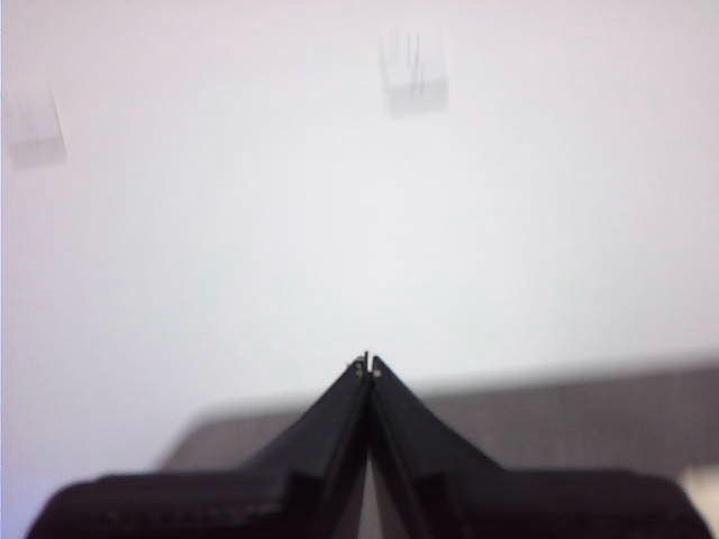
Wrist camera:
[request] What distance is the spot at pixel (5, 254) from the camera at? I need it in cm. Format: JSON
[reply] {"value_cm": 78.3}
[request] What distance is the spot at pixel (598, 276) from the camera at? I need it in cm. Format: JSON
[reply] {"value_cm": 75.5}
[request] What distance is the spot at pixel (647, 412) from the camera at? I need it in cm. Format: JSON
[reply] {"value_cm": 66.6}
